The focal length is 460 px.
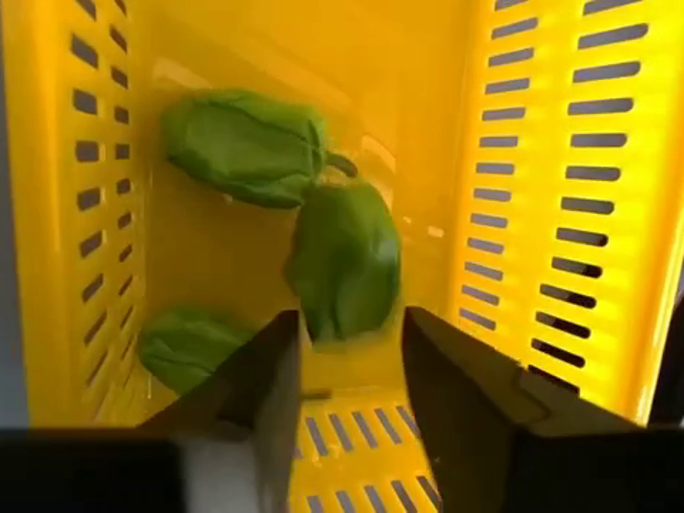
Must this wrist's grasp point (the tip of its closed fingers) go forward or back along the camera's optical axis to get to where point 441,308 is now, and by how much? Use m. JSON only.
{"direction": "forward", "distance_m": 0.046}

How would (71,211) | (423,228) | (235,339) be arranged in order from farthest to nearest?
(423,228), (235,339), (71,211)

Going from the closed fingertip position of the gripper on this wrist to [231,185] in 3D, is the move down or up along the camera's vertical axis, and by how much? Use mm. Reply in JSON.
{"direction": "up", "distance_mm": 35}

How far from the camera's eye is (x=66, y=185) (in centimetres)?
6.1

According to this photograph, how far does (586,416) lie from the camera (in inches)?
2.51

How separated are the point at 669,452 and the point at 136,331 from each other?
102mm

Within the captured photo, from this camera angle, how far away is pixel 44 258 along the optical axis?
59 millimetres

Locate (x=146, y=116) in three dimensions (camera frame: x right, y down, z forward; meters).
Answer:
(-0.046, -0.033, 0.105)

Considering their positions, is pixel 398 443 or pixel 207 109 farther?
pixel 398 443

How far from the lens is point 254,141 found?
4.12 inches

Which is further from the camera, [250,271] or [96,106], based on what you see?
[250,271]

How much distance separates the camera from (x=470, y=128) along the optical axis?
0.476ft

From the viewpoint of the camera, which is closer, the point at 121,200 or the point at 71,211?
the point at 71,211

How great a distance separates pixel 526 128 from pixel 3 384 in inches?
6.27

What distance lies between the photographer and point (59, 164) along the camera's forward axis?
58 millimetres

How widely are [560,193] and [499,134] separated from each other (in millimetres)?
27

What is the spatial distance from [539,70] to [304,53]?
6.3 centimetres

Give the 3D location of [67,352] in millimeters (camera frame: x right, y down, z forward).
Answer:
(-40, 14, 63)

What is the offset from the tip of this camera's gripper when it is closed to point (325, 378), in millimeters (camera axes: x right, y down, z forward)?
(-6, 18, 31)

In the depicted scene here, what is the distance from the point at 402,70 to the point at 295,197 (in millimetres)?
54

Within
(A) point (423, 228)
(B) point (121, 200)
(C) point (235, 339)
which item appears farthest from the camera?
(A) point (423, 228)

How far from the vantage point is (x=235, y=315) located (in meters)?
0.125

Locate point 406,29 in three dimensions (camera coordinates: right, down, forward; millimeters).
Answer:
(18, -64, 133)

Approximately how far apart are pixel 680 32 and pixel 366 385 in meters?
0.115

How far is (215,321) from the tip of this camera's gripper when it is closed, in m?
0.035

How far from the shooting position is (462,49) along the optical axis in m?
0.141

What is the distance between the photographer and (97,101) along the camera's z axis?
76 mm
